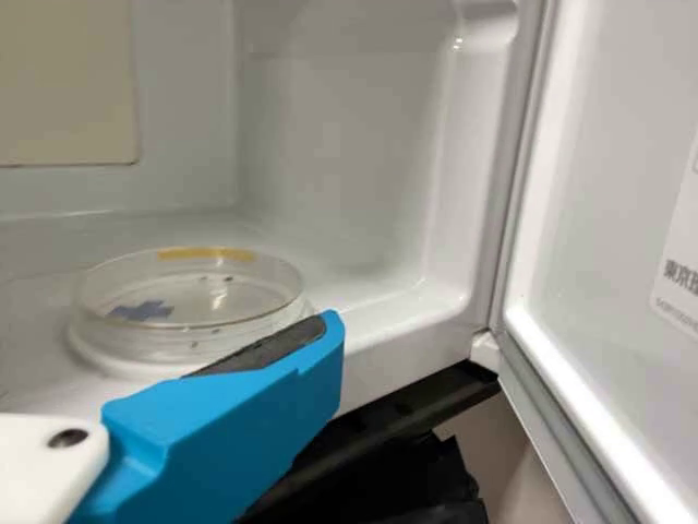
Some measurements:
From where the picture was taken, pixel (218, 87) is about 38.9 cm away.
